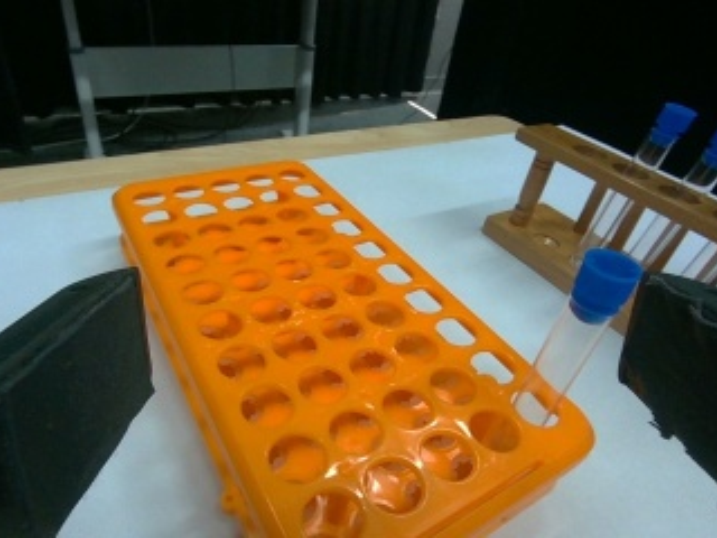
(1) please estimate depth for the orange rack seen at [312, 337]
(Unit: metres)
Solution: 0.200
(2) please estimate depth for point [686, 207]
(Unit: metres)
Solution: 0.266
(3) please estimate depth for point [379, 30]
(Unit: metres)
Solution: 2.370
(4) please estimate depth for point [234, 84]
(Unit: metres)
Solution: 1.712
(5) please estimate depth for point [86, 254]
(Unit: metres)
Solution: 0.296
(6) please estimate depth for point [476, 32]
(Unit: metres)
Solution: 1.428
